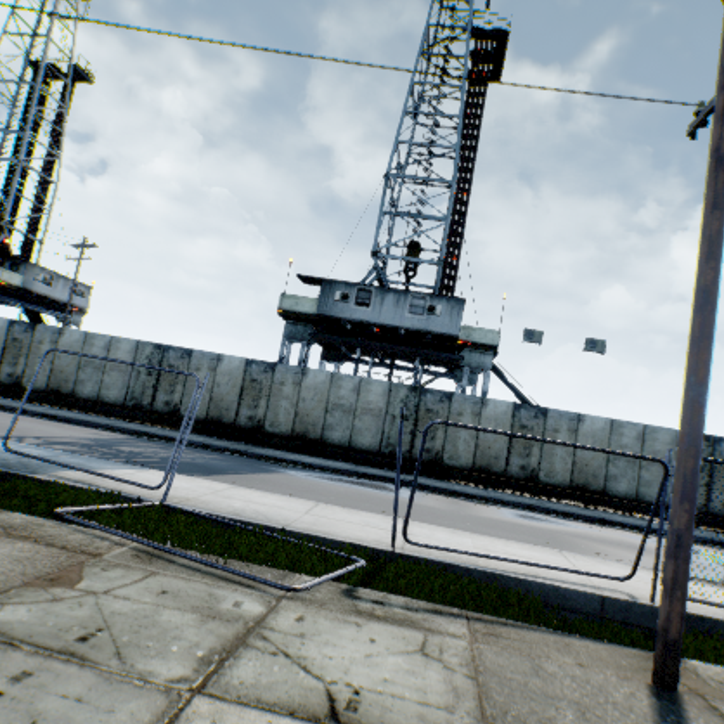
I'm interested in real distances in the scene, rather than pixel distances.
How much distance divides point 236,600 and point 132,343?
68.1ft

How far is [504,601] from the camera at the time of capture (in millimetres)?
7014

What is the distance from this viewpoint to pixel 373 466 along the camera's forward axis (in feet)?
70.9

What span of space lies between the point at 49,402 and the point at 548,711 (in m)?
24.8

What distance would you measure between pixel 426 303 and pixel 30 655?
922 inches

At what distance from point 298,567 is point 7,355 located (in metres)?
23.2

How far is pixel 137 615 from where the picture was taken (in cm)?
462

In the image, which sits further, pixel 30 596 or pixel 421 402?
pixel 421 402

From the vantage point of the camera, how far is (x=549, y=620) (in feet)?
21.7

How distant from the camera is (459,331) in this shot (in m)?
25.7

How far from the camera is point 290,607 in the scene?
539cm

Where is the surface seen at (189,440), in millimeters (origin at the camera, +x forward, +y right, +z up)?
(19993, -6137, -2826)

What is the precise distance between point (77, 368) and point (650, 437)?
23542mm

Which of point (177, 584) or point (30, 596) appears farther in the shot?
point (177, 584)

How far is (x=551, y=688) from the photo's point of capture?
179 inches

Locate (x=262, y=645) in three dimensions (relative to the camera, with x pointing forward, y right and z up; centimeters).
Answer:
(446, -79, -225)

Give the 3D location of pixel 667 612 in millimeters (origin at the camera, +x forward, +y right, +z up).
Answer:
(5008, 2774, -2270)

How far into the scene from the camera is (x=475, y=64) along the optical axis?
117 ft

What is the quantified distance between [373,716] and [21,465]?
8908 mm

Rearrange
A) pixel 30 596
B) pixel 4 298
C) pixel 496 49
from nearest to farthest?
pixel 30 596, pixel 496 49, pixel 4 298

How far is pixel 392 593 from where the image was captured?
21.3ft

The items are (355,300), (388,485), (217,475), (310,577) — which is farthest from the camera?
(355,300)

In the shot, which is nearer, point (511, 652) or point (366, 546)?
point (511, 652)
